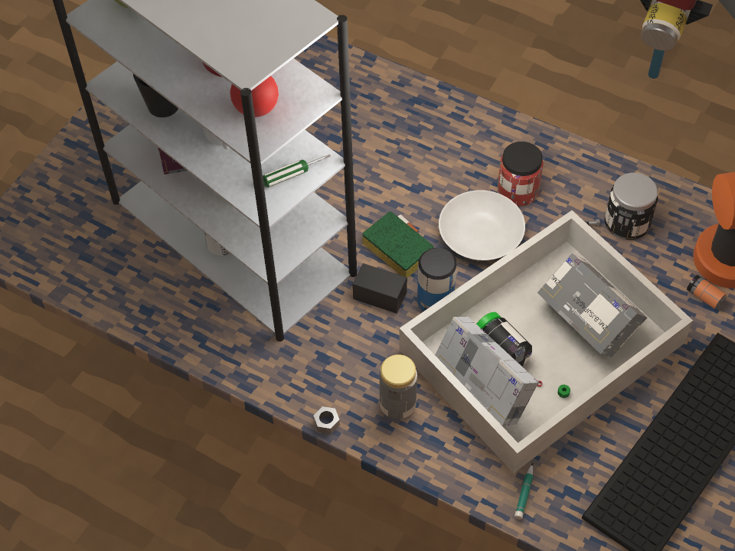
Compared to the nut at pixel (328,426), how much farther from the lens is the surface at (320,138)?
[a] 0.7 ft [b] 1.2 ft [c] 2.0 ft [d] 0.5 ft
[b] 1.2 ft
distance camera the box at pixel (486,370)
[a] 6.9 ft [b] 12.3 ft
[a] 6.9 ft
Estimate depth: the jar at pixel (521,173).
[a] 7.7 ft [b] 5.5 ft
[a] 7.7 ft
